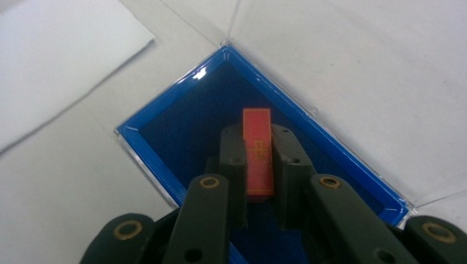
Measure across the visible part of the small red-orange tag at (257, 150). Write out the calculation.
Real size ≈ 3.7 cm
Edge pixels: (256, 107), (260, 200)
Apparent size = √((260 - 256)² + (200 - 107)²) = 93 px
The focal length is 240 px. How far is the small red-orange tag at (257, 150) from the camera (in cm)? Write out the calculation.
Depth = focal length × real size / apparent size = 240 × 3.7 / 93 = 9.5 cm
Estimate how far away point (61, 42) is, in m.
0.169
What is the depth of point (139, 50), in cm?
16.5
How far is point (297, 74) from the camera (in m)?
0.159
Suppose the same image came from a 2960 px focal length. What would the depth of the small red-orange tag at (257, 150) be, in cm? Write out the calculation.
Depth = focal length × real size / apparent size = 2960 × 3.7 / 93 = 117.8 cm
